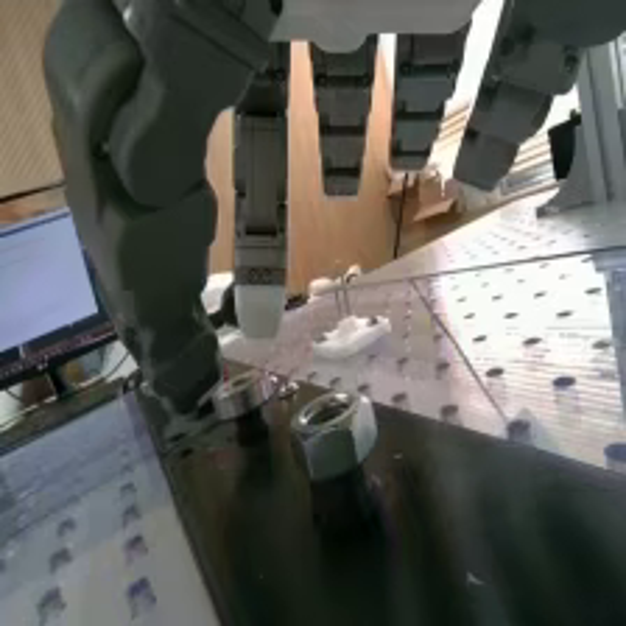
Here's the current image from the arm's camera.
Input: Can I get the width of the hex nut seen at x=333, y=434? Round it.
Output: 2 centimeters.
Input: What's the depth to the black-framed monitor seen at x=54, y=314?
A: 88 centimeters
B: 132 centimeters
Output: A
